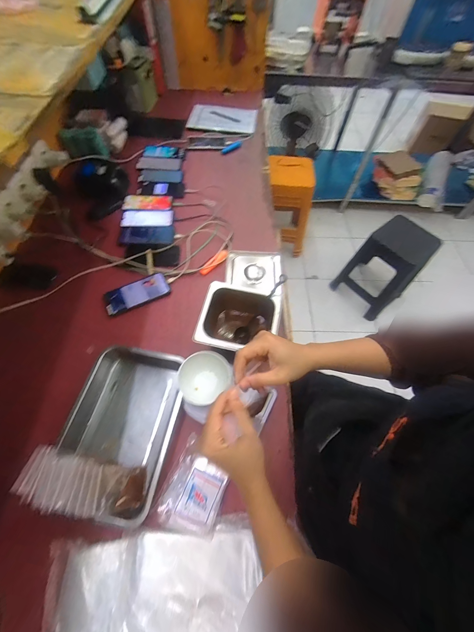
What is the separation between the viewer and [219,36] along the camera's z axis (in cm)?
118.6

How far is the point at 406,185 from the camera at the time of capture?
188.8cm

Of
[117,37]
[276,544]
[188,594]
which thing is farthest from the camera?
[117,37]

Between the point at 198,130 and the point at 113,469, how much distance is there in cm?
130.9

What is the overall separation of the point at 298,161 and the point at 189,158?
75.1 centimetres

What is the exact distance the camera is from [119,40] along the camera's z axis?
0.99m

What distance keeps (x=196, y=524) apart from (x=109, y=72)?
1548 millimetres

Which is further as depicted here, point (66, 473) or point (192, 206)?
point (192, 206)

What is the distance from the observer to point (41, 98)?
348mm

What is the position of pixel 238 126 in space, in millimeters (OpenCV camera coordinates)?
(7, -867, 1143)

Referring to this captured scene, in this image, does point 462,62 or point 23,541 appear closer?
point 23,541

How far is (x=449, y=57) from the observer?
1.31 m

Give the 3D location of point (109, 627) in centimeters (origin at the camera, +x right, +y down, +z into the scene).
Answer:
(-19.0, 46.3, 37.2)

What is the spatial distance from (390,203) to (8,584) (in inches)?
104.30

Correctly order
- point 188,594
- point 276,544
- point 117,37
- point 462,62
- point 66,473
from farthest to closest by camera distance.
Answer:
point 462,62 > point 117,37 > point 66,473 > point 188,594 > point 276,544

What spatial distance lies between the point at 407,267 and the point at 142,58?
1571 mm

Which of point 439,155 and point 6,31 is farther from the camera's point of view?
point 439,155

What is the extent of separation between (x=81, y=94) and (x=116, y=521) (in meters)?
1.33

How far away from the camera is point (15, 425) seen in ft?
1.85

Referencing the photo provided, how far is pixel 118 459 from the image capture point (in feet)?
1.66

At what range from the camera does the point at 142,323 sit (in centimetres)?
65.0

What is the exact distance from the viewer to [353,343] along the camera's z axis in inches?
14.41

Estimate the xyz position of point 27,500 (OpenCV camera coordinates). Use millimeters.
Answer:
(-349, 308, 417)
